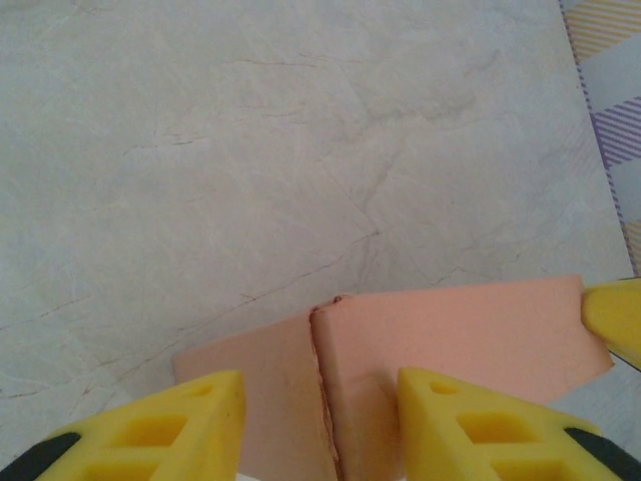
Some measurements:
What's the range from the camera to point (414, 66) (mm)? Use a full sentence.

Measured from the camera, point (414, 66) is 310 millimeters away.

Pick the nearer of point (242, 64) and point (486, 115). Use a full sentence.

Looking at point (242, 64) and point (486, 115), what sits nearer the lens is point (242, 64).

Check which of point (300, 303) and point (631, 307) is farther from the camera. Use a full sentence.

Of point (300, 303) and point (631, 307), the more remote from the camera is point (300, 303).

Where along the depth axis is point (621, 355), counting from the camera (mm)? Use a full sentence.

From where the picture was taken, point (621, 355) is about 160 millimeters away.

